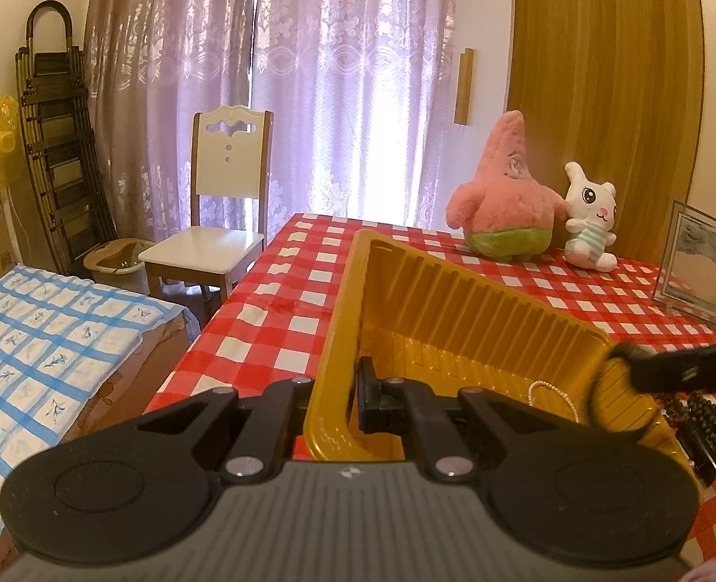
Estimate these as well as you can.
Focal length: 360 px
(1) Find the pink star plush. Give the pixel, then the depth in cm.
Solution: (504, 198), 49.7 centimeters
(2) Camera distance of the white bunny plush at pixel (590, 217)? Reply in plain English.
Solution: The photo places the white bunny plush at pixel (590, 217) at a depth of 51.5 centimeters.
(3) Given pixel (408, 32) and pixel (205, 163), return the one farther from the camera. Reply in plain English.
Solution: For pixel (408, 32) versus pixel (205, 163), the deeper object is pixel (205, 163).
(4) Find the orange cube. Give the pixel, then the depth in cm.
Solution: I can't tell, because I don't see any orange cube.
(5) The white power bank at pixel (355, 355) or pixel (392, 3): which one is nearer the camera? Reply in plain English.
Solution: I can't tell, because I don't see any white power bank.
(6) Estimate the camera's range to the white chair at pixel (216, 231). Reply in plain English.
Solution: Judging by eye, the white chair at pixel (216, 231) is 146.1 centimeters from the camera.
